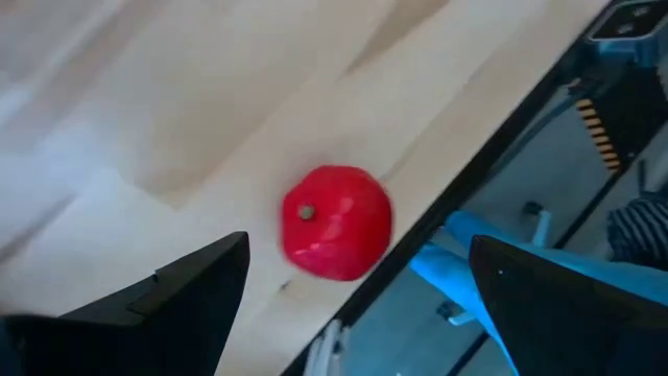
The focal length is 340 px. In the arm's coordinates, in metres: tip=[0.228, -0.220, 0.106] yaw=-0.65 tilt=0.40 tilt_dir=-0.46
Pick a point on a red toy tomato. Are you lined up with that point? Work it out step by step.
Red toy tomato: at (337, 208)
Going straight down, the gripper lands at: (289, 182)
Error right in the picture ≈ 0.016 m
Error up in the picture ≈ -0.006 m
Picture right, in the arm's axes = (cos(yaw), sin(yaw)) = (cos(-0.65), sin(-0.65)) = (0.796, -0.605)
Picture up, in the arm's axes = (-sin(yaw), cos(yaw)) = (0.605, 0.796)
Move = error right × picture right + error up × picture up = 0.016 × (0.796, -0.605) + (-0.006) × (0.605, 0.796) = (0.009, -0.014) m
New position = tip + move = (0.228, -0.220) + (0.009, -0.014) = (0.237, -0.234) m
Length of the move = √(0.009² + (-0.014)²) = 0.017 m
Lined up (within 0.02 m)? 0.017 < 0.02, so yes
